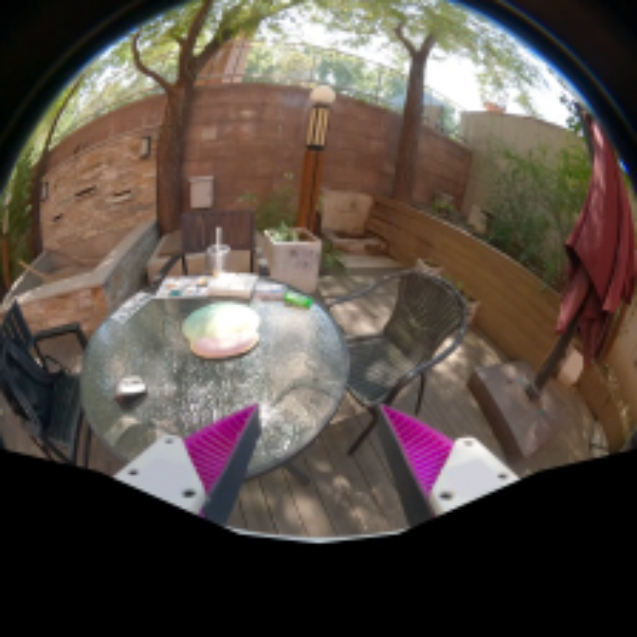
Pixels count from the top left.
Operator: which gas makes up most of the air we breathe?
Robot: nitrogen
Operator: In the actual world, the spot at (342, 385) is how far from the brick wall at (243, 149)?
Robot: Around 139.2 inches
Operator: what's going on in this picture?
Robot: a gripper with pink-lined fingers is held near a glass patio table with chairs around it, on a wooden deck with trees, walls and a folded red umbrella.
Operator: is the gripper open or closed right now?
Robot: it's open, with a gap between its two fingers.
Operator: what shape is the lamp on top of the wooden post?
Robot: it's round like a ball.
